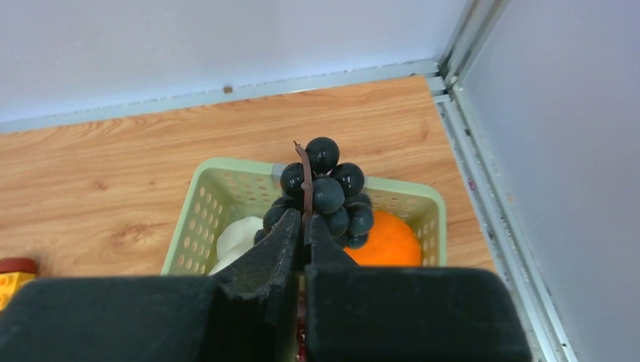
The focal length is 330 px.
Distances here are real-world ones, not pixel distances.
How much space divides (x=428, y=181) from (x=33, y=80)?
0.45 m

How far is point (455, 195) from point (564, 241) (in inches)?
4.27

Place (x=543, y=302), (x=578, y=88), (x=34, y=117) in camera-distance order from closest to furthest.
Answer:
(x=578, y=88)
(x=543, y=302)
(x=34, y=117)

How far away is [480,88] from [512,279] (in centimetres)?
22.8

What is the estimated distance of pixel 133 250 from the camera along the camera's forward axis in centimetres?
33.0

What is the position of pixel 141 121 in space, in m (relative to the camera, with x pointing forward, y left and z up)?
(0.390, 0.214, 0.071)

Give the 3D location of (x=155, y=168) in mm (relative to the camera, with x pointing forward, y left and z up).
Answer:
(366, 185, 14)

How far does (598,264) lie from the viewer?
290 millimetres

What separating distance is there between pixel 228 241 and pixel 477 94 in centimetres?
34.8

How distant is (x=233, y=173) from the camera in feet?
0.93

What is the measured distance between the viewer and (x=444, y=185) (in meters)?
0.36

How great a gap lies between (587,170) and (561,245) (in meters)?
0.09

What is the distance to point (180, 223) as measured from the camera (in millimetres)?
256

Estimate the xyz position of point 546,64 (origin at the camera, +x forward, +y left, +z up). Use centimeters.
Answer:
(30.8, -21.4, 11.1)

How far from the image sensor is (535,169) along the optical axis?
345mm

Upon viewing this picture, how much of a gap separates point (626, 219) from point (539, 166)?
0.301 feet

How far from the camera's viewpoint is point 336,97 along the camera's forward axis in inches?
16.13

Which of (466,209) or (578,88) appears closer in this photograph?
(578,88)

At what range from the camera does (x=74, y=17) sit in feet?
0.98

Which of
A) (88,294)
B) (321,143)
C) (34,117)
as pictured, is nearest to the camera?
(88,294)

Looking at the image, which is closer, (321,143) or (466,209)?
(321,143)

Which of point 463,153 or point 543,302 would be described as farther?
point 463,153

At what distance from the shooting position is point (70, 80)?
363mm
